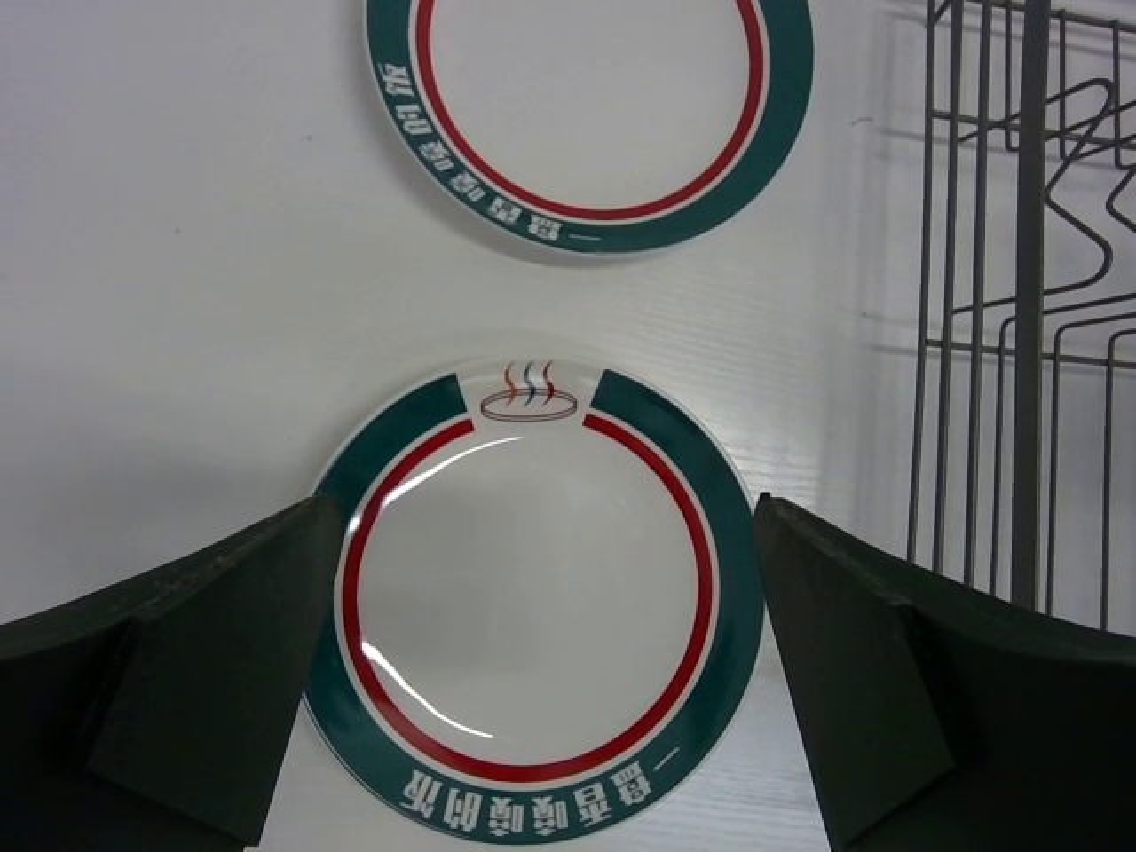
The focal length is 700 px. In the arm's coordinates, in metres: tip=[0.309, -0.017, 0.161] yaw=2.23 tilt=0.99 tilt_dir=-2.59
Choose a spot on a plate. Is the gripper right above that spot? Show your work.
Plate: pixel (593, 125)
Spot straight below the gripper: (500, 510)
Error right in the image ≈ 0.040 m
Error up in the image ≈ 0.172 m
Image right, in the arm's axes = (cos(yaw), sin(yaw)) = (cos(2.23), sin(2.23)) = (-0.612, 0.790)
Image up, in the arm's axes = (-sin(yaw), cos(yaw)) = (-0.790, -0.612)
Move = error right × image right + error up × image up = 0.040 × (-0.612, 0.790) + 0.172 × (-0.790, -0.612) = (-0.160, -0.074) m
New position = tip + move = (0.309, -0.017) + (-0.160, -0.074) = (0.149, -0.091) m
Distance to move = √((-0.160)² + (-0.074)²) = 0.176 m
Lined up (within 0.02 m)? 0.176 ≥ 0.02, so no
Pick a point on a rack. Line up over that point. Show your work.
Rack: pixel (1071, 66)
Spot straight below the gripper: (500, 510)
Error right in the image ≈ 0.288 m
Error up in the image ≈ 0.223 m
Image right, in the arm's axes = (cos(yaw), sin(yaw)) = (cos(2.23), sin(2.23)) = (-0.612, 0.790)
Image up, in the arm's axes = (-sin(yaw), cos(yaw)) = (-0.790, -0.612)
Move = error right × image right + error up × image up = 0.288 × (-0.612, 0.790) + 0.223 × (-0.790, -0.612) = (-0.352, 0.091) m
New position = tip + move = (0.309, -0.017) + (-0.352, 0.091) = (-0.043, 0.074) m
Distance to move = √((-0.352)² + 0.091²) = 0.364 m
Lined up to begin with (within 0.02 m)? 0.364 ≥ 0.02, so no
